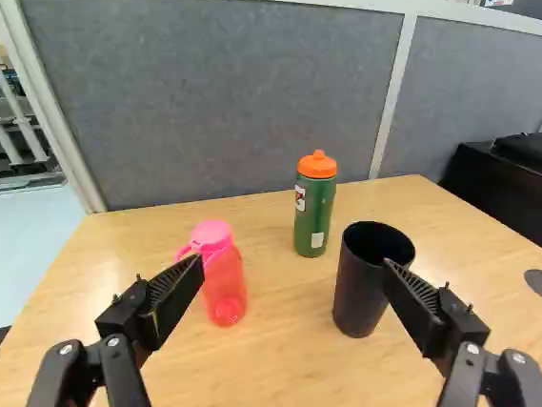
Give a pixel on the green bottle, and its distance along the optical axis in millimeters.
<314, 212>, 414 mm
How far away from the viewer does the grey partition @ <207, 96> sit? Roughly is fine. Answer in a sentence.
In camera coordinates, the grey partition @ <207, 96> has a depth of 574 mm.
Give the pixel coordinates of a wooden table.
<265, 373>
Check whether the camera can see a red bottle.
yes
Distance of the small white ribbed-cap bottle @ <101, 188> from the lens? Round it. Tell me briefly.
I can't spot any small white ribbed-cap bottle.
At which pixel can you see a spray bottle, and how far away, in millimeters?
There isn't a spray bottle in this view.
